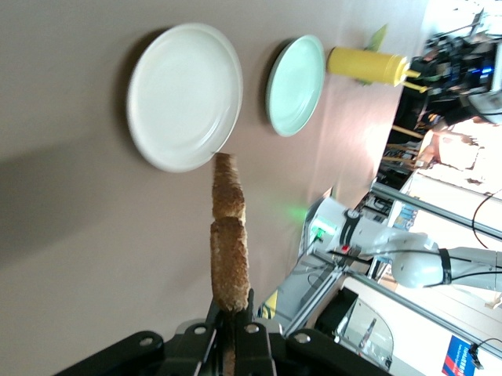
> Camera distance of the toast slice (cm)? A rough figure will do. Leave out the unit.
14
> What's the range from the camera to the beige plate (cm)? A rough figure will do. Leave out the unit.
44
> Am I right that the toast slice is wider than 2.8cm?
No
